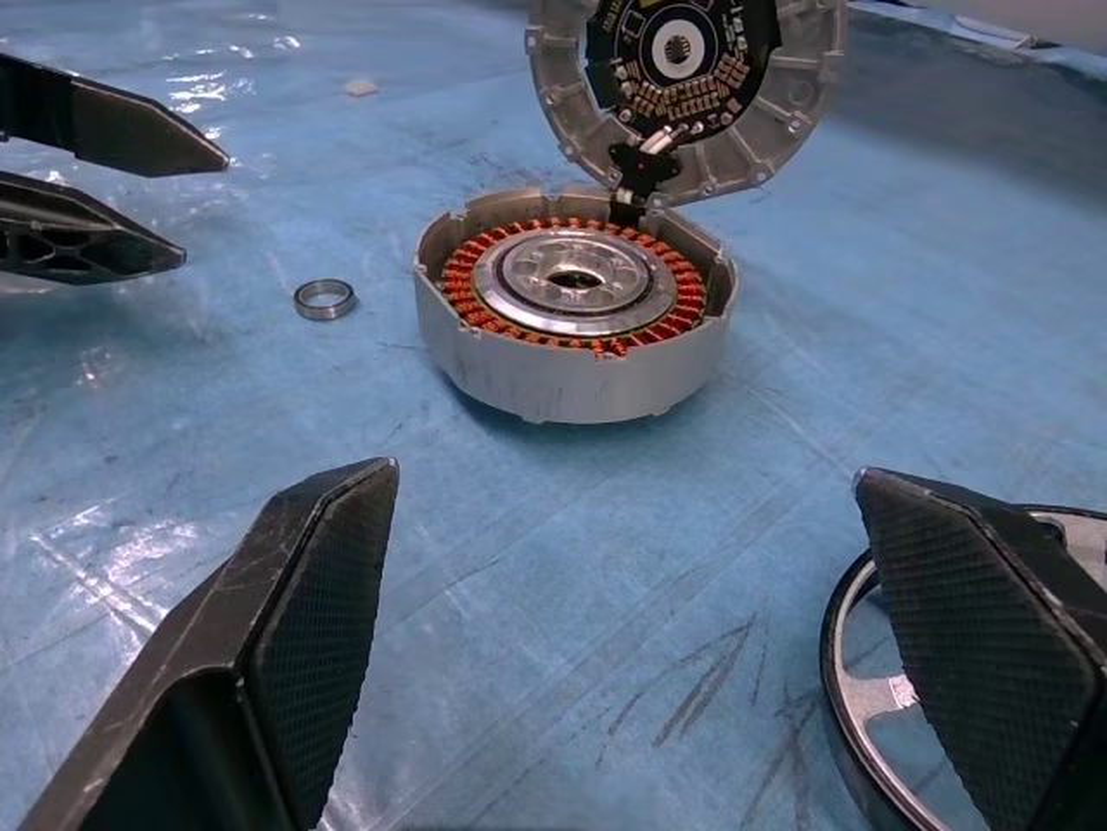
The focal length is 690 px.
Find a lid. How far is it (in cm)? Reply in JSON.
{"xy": [713, 87], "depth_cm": 20.8}
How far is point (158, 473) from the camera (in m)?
0.176
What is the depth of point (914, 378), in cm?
21.9
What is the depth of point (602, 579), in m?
0.158
